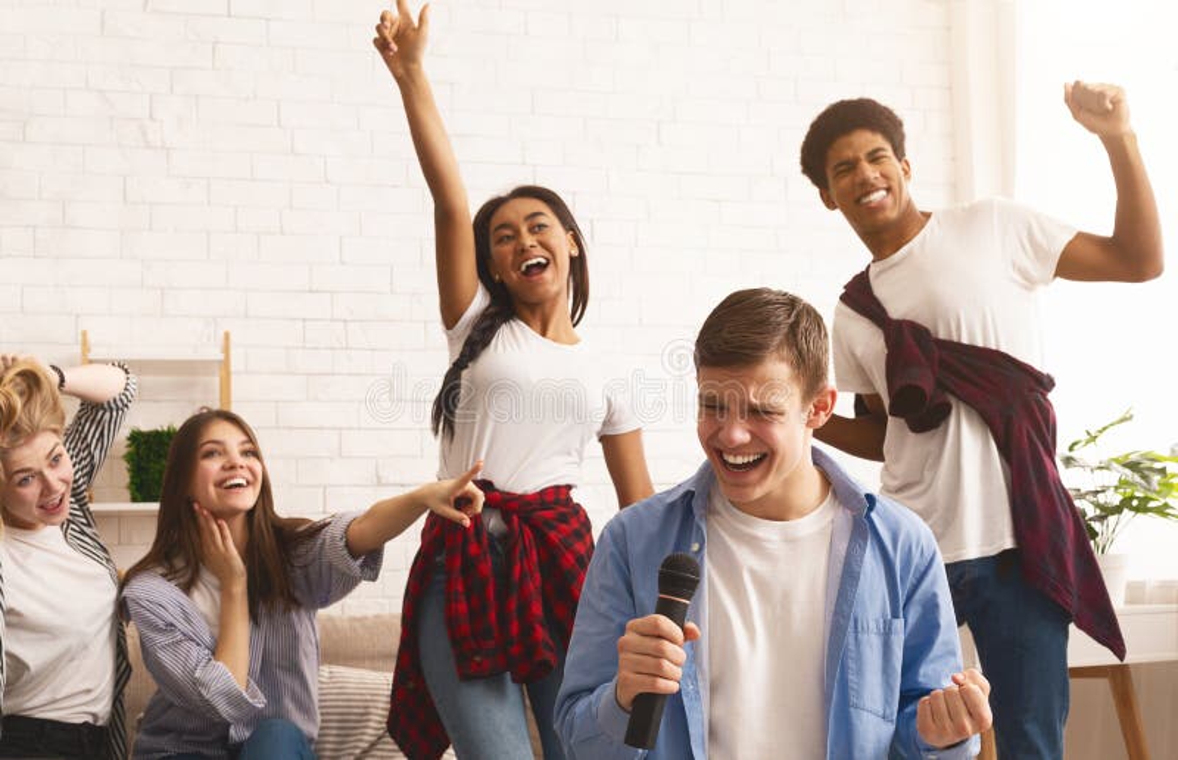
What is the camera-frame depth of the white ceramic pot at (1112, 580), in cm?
345.7
